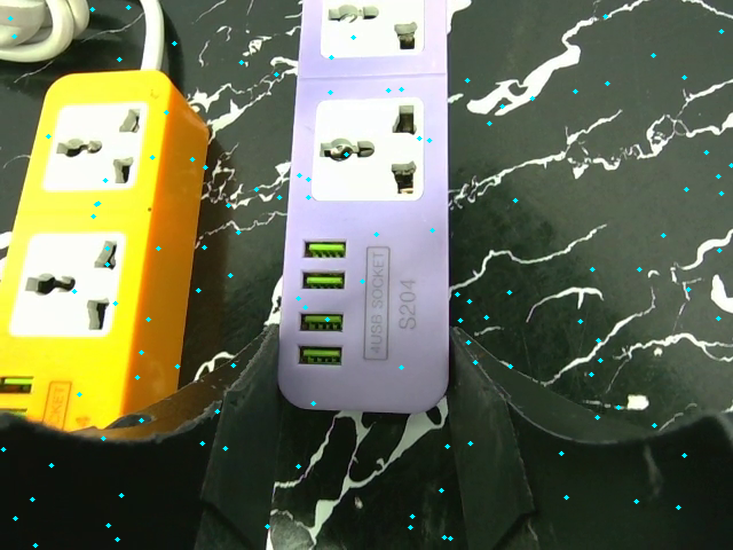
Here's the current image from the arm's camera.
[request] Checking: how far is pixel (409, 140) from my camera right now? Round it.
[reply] 14cm.
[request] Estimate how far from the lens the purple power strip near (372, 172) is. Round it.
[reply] 14cm.
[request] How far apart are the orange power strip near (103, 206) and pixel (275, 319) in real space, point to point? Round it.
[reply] 7cm.
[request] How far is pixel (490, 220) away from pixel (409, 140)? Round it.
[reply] 5cm.
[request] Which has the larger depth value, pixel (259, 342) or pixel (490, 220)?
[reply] Pixel (490, 220).
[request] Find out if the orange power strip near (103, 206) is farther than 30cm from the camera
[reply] No.
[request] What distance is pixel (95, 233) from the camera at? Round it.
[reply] 15cm.
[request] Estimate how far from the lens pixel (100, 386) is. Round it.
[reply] 13cm.
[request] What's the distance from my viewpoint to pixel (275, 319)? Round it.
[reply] 16cm.
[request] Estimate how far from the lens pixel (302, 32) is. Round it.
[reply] 15cm.
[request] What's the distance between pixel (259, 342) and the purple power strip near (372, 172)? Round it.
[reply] 6cm.
